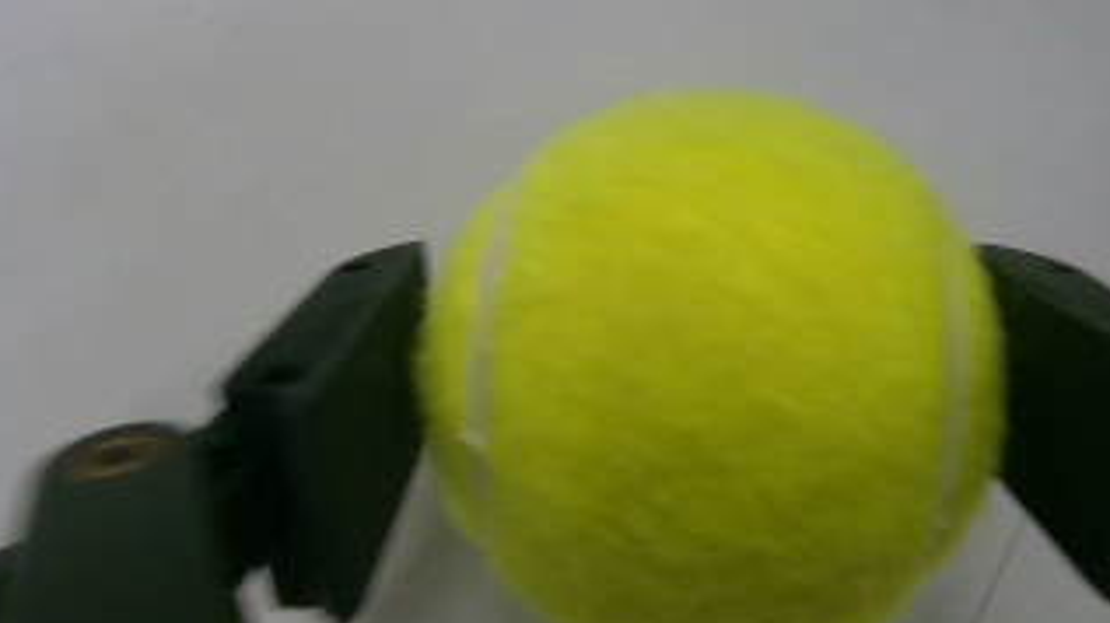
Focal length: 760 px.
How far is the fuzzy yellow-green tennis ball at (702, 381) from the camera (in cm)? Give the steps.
True size ~ 6.4 cm
Endpoints: (421, 381), (999, 381)
Size in pixels = 999 - 421 = 578 px
Distance = focal length * true size / size in pixels = 760 * 6.4 / 578 = 8.4 cm
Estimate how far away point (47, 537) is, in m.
0.060
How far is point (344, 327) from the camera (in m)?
0.082
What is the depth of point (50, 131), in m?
0.125
